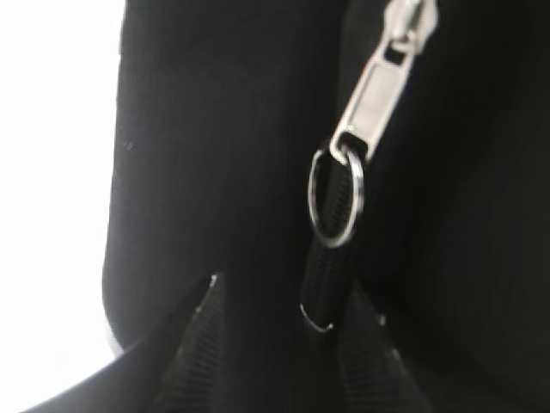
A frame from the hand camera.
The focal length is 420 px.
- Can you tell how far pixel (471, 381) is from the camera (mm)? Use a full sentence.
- In this image, the depth of pixel (471, 381) is roughly 70 mm.
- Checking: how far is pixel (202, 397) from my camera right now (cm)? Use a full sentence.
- The range from the camera to pixel (202, 397) is 9.2 cm.
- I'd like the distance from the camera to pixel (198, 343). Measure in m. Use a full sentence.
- The distance between the lens and pixel (198, 343) is 0.088 m.
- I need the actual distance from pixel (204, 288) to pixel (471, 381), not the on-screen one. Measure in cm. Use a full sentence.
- A string stretched from pixel (204, 288) to pixel (471, 381) would measure 6.1 cm.
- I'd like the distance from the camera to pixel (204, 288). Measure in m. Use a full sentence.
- Along the camera's viewing axis, pixel (204, 288) is 0.105 m out.
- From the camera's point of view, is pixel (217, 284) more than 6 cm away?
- yes
